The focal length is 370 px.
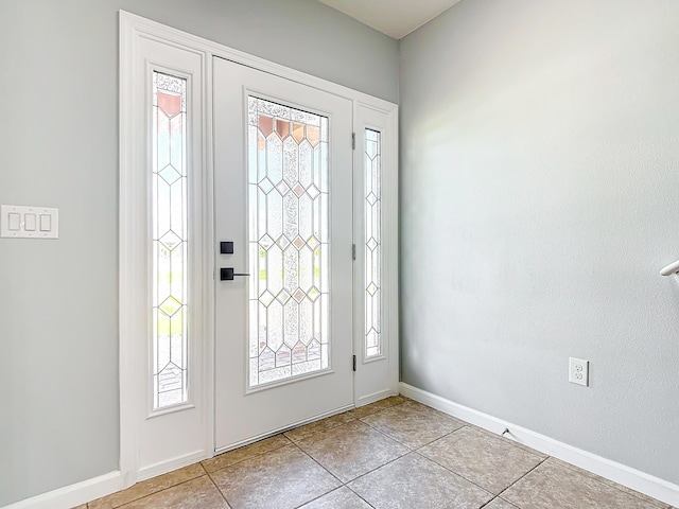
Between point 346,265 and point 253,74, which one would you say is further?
point 346,265

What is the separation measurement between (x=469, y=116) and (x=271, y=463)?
222 cm

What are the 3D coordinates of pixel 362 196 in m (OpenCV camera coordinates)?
(0.15, -0.38, 2.49)

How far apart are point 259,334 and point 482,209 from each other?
1473 mm

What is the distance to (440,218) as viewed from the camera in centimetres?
245

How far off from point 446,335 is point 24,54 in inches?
98.6

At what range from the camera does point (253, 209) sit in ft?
6.61

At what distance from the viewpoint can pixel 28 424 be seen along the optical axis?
1.45m

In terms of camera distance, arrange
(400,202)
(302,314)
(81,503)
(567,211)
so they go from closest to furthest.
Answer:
(81,503), (567,211), (302,314), (400,202)

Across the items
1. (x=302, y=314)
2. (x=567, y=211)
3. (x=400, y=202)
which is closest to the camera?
(x=567, y=211)

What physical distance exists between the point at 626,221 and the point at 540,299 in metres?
0.54

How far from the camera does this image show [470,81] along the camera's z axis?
2.28 meters

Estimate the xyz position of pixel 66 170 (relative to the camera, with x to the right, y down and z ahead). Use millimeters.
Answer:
(-1111, -343, 1523)

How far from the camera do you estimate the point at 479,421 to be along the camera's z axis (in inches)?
87.4

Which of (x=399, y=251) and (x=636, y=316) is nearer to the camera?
(x=636, y=316)

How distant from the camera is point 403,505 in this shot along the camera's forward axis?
5.00ft

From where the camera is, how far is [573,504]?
1526 mm

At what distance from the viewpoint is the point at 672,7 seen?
60.7 inches

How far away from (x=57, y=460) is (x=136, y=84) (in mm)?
1610

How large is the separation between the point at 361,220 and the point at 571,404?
5.02 ft

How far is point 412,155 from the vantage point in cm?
264

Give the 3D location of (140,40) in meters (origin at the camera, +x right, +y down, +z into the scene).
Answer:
(-0.89, -0.95, 1.67)
